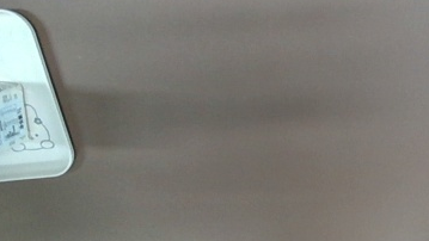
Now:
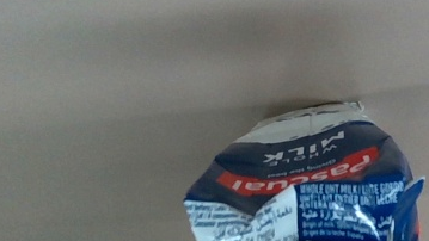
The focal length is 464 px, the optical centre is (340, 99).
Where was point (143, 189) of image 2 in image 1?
[295, 95]
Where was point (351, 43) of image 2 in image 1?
[427, 14]
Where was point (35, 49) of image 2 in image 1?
[245, 8]
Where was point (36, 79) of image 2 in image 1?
[243, 25]
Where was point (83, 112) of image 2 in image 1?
[266, 46]
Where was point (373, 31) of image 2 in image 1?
out of view
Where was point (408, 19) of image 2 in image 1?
out of view
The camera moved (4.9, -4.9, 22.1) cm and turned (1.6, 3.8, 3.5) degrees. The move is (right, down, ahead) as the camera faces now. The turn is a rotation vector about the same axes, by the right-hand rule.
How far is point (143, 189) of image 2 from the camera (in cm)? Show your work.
In image 1: (295, 95)
Lens distortion: small
With the camera's turn undone = (295, 95) rotated by (-1.6, -3.8, -3.5) degrees = (264, 112)
Shift in x = 264 − 143 = 121 px
Pixels from centre = 264 − 340 = -76 px
Depth = (focal length × move right − pixels from centre × move ahead) ÷ shift = (464 × 4.9 − (-76) × 22.1) ÷ 121 = (2273.6 − (-1679.6)) ÷ 121 = 3953.2 ÷ 121 = 32.7 cm
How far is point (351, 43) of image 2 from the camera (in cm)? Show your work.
In image 1: (427, 14)
Lens distortion: small
With the camera's turn undone = (427, 14) rotated by (-1.6, -3.8, -3.5) degrees = (390, 24)
Shift in x = 390 − 351 = 39 px
Pixels from centre = 390 − 340 = 50 px
Depth = (focal length × move right − pixels from centre × move ahead) ÷ shift = (464 × 4.9 − 50 × 22.1) ÷ 39 = (2273.6 − 1105) ÷ 39 = 1168.6 ÷ 39 = 30.0 cm
